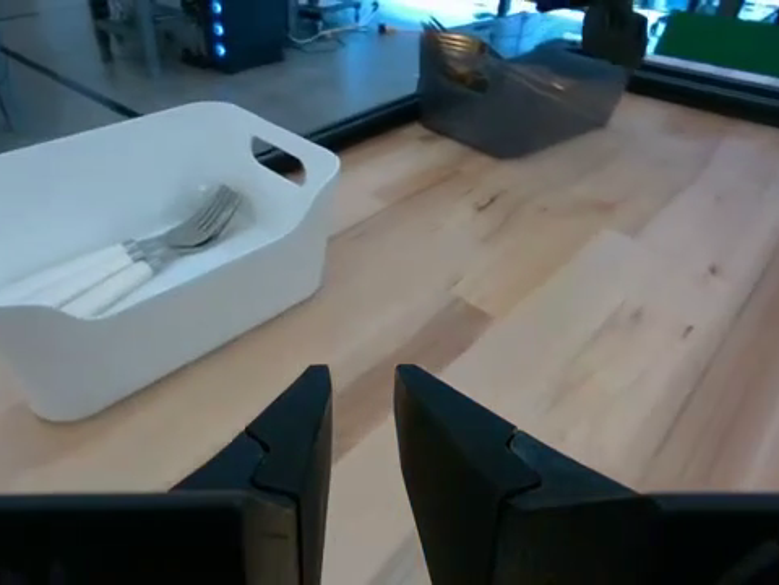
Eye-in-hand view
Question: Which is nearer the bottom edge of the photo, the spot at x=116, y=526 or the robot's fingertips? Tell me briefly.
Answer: The spot at x=116, y=526 is closer to the bottom edge than the robot's fingertips.

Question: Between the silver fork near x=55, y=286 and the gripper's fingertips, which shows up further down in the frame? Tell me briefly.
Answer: The gripper's fingertips are further down in the frame.

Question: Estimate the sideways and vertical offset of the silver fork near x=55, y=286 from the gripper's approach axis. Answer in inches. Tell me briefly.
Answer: Shift 6.6 inches to the left and 1.9 inches down.

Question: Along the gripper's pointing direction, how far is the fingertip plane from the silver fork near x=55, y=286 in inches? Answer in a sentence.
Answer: The along-axis distance from the fingertips to the silver fork near x=55, y=286 works out to 8.1 inches.

